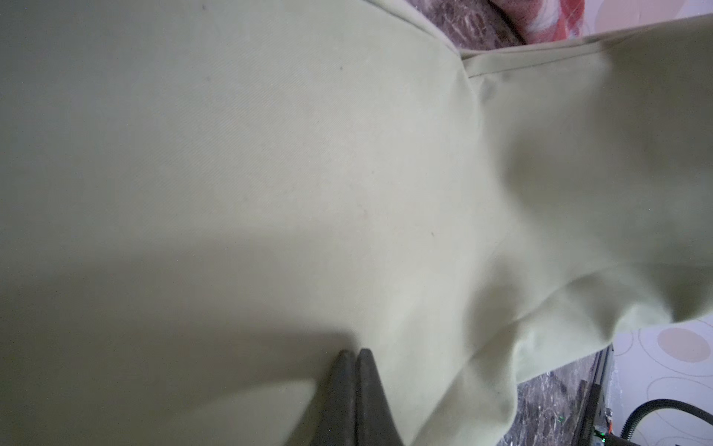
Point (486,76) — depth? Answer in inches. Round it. Roughly 6 inches.
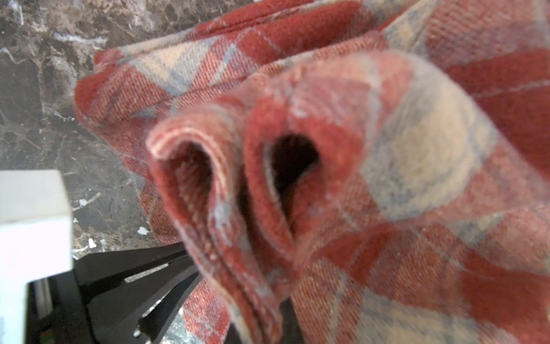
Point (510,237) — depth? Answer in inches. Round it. Roughly 5 inches.
